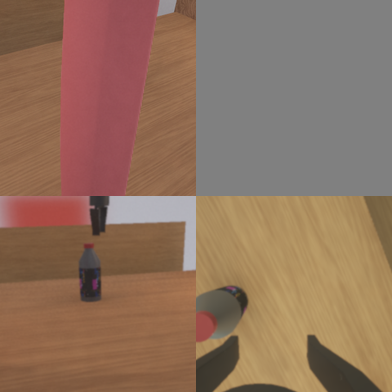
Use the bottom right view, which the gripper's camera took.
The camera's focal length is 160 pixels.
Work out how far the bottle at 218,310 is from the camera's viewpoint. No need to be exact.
About 7 in from the camera.

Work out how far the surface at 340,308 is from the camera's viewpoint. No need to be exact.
About 15 in from the camera.

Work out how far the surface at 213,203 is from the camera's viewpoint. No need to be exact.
About 12 in from the camera.

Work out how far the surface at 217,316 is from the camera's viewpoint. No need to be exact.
About 7 in from the camera.

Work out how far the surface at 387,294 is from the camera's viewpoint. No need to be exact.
About 15 in from the camera.

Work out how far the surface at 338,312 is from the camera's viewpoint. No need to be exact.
About 15 in from the camera.

